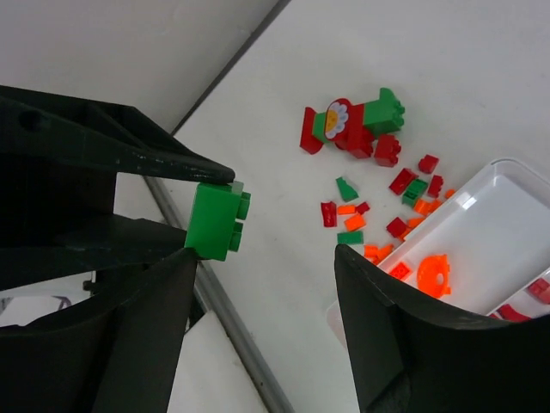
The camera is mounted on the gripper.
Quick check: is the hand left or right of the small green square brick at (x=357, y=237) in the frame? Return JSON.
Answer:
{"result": "left"}
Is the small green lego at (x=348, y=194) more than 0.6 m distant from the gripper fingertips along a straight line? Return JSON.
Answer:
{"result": false}
